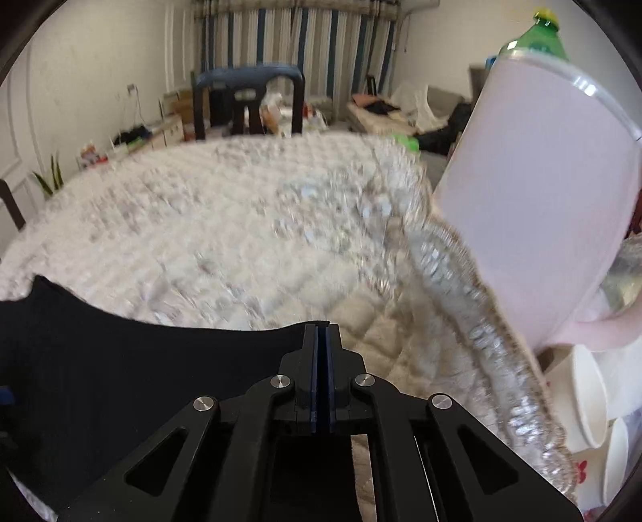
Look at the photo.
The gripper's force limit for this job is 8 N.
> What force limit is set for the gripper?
The gripper's force limit is 8 N.
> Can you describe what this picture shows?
A gripper holds or hovers by a black cloth at a table with a quilted, shiny-patterned cover, with a pale pink pitcher and white cups to the right and a cluttered room behind.
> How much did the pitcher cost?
The photo can't tell us what the pitcher cost.
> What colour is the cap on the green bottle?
Yellow
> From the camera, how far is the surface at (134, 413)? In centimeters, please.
10.5
